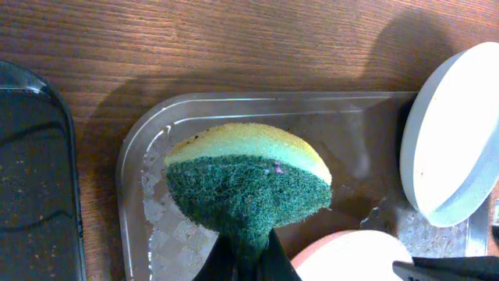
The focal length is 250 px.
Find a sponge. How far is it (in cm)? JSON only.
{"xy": [248, 176], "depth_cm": 7.8}
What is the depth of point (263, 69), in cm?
18.5
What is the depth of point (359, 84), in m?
0.229
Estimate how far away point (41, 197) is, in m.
0.133
